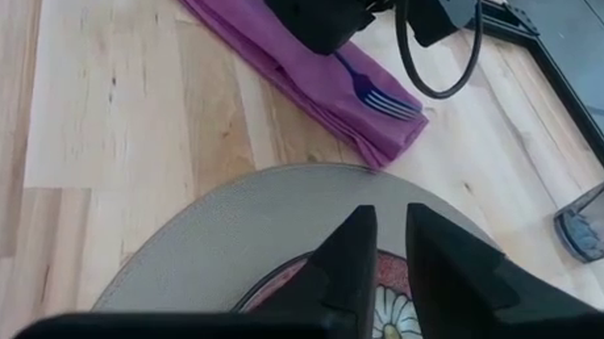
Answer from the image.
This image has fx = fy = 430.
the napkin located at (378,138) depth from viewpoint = 14 in
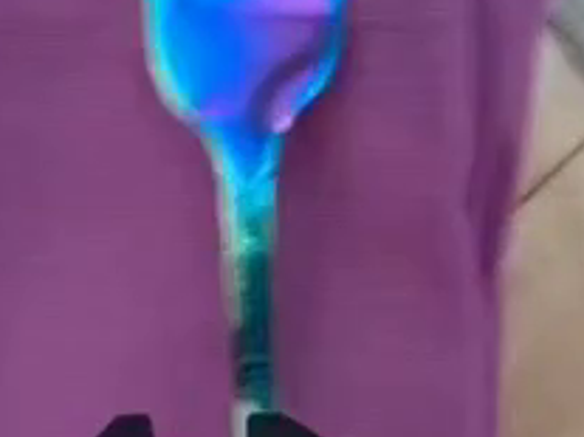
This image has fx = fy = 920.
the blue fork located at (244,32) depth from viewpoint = 5 in
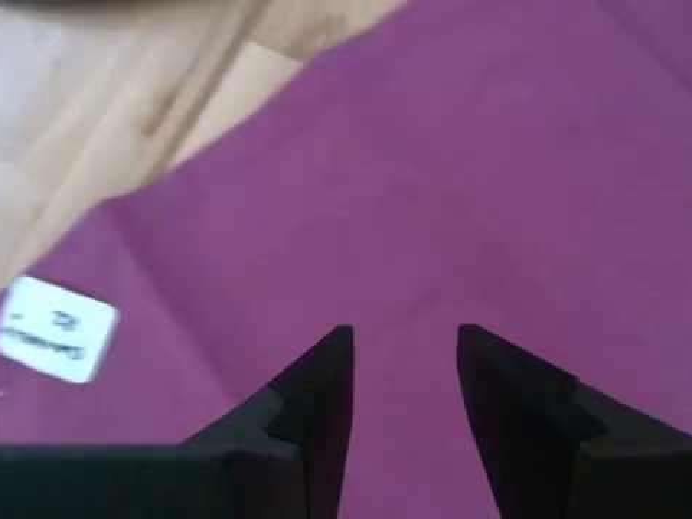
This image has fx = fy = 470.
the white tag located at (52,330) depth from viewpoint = 8 in
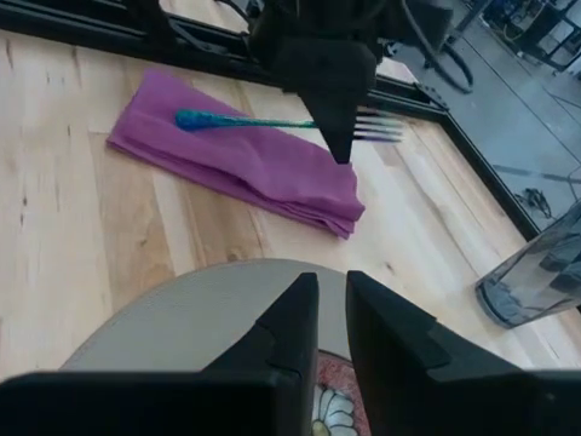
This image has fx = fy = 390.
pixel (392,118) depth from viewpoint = 24 in
